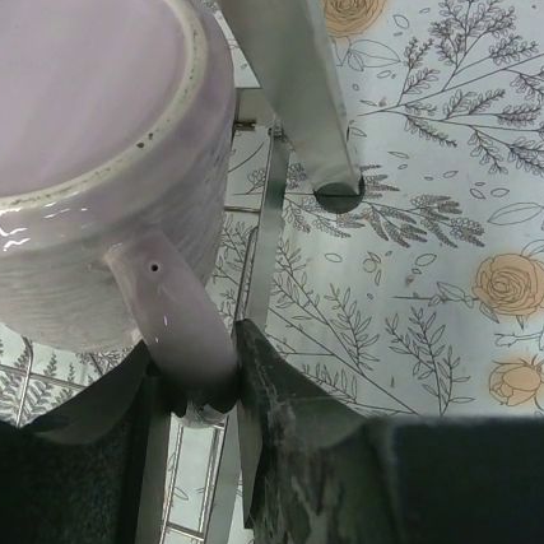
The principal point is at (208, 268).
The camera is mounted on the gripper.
What is the camera-relative position of the mauve mug, in centimeters, with the axes x right, y down, z forward? -> [-4.0, -3.1, 11.1]
Roughly where is the handle relative to the camera, in centimeters? Use x right, y down, z forward for the axes and give x, y, z. -> [-0.5, 1.3, 10.5]
